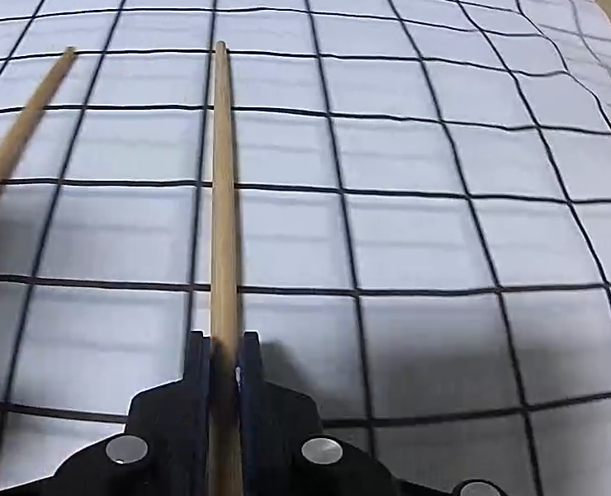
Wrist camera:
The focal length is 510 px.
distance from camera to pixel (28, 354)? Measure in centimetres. 11.7 cm
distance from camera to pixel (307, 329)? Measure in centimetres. 13.5 cm
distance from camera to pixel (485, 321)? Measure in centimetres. 14.4 cm
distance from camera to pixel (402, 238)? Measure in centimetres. 15.8 cm
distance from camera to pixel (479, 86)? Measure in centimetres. 21.0 cm
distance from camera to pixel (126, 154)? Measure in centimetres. 16.2 cm
